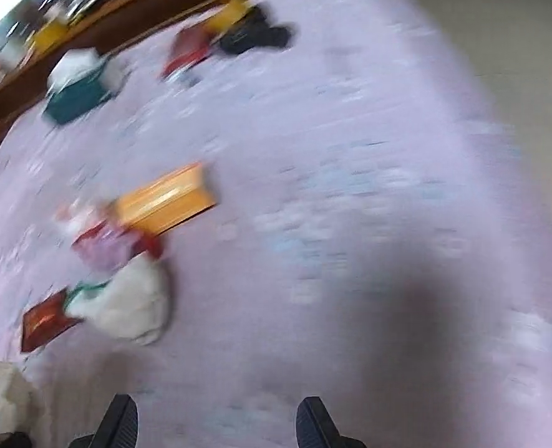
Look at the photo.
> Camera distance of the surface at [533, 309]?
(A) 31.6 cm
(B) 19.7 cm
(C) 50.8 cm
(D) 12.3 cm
B
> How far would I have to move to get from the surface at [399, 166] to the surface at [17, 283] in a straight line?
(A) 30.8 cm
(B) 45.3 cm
B
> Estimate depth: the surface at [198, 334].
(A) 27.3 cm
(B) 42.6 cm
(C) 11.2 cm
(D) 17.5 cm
A
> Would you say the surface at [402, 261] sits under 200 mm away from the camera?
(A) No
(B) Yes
A
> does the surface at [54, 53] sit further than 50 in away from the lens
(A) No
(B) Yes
A
